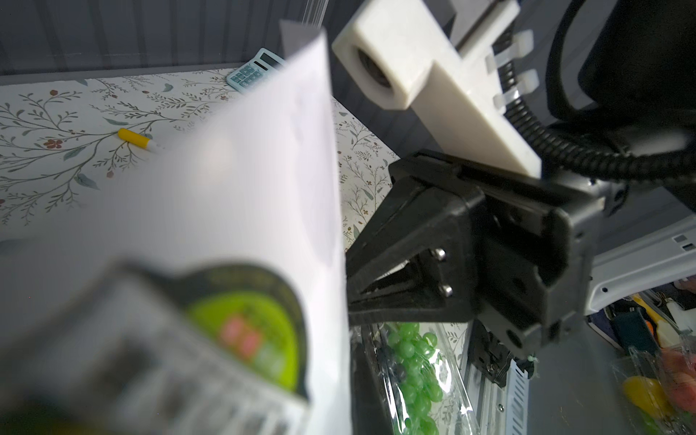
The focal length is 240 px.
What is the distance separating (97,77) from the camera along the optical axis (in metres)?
0.383

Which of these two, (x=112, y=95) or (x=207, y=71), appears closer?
(x=112, y=95)

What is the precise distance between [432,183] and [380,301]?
0.058 m

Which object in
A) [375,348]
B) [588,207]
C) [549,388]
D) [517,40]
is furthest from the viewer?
[549,388]

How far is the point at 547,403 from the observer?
1.392ft

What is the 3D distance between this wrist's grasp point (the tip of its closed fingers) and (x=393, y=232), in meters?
0.049

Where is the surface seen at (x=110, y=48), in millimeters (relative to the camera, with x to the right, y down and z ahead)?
(-399, -264, 409)

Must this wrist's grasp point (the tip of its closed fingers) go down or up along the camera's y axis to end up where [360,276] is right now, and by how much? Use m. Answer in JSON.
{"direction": "up", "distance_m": 0.026}

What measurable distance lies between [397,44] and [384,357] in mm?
302

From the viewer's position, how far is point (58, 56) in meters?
0.368

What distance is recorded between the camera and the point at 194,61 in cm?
52.9

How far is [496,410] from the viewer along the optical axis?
0.373 meters

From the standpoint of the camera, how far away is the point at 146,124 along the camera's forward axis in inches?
14.63

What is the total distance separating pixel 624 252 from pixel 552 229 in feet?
1.344

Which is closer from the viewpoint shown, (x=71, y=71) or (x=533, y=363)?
(x=71, y=71)

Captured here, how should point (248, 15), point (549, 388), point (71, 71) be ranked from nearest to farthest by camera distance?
point (71, 71), point (549, 388), point (248, 15)

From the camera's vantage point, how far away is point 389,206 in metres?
0.122

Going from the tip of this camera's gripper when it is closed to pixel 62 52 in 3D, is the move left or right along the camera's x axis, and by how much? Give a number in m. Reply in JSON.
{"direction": "left", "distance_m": 0.433}

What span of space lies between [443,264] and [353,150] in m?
0.524

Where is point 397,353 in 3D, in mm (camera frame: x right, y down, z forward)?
(61, 158, 300)

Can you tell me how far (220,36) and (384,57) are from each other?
2.099 feet

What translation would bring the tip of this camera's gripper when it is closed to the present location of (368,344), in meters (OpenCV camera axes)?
(0.026, 0.097, 0.206)

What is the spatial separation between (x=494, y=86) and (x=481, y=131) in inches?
0.66

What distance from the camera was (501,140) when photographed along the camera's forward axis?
8.7 cm

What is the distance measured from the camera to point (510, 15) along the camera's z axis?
0.076 metres

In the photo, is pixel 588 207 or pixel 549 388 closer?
pixel 588 207

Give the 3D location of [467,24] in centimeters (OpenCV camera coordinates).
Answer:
(3.8, -5.6, 7.6)
